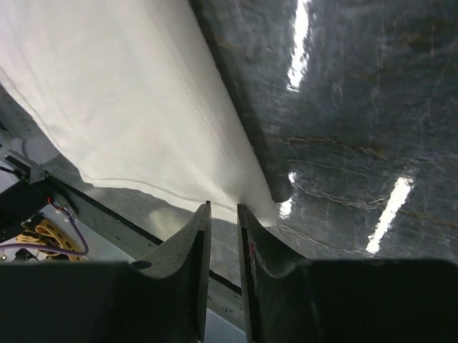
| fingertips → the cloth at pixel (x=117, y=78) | 0.098 meters |
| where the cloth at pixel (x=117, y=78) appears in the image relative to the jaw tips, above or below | above |
